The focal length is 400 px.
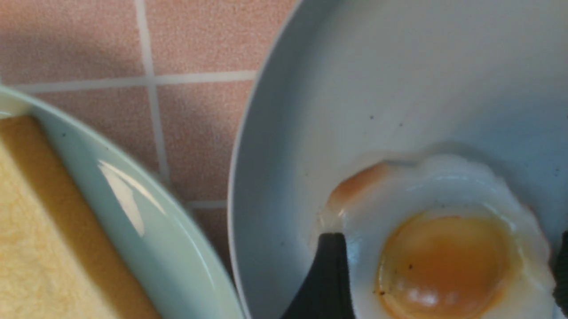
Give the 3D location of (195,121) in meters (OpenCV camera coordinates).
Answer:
(-0.031, -0.014, 0.128)

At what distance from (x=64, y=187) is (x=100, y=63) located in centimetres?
4.1

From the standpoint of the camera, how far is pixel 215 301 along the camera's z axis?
134 mm

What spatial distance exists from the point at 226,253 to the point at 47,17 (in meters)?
0.093

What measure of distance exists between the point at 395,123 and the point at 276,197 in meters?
0.042

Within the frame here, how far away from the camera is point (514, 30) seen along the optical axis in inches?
4.43

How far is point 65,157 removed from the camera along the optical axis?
0.430ft

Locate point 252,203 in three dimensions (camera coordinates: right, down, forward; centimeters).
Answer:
(-1.2, 1.1, 12.3)

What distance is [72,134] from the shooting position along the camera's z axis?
0.129m

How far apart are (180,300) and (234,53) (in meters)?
0.085

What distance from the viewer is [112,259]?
13.3cm

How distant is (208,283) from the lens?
133 mm

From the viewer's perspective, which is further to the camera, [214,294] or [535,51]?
[214,294]

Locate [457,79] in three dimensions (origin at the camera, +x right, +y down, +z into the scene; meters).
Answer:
(0.047, -0.025, 0.116)

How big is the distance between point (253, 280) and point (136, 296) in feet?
0.138

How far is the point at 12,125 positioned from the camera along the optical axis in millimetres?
121

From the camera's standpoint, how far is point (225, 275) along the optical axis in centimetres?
12.5

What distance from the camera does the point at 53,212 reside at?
0.401 ft
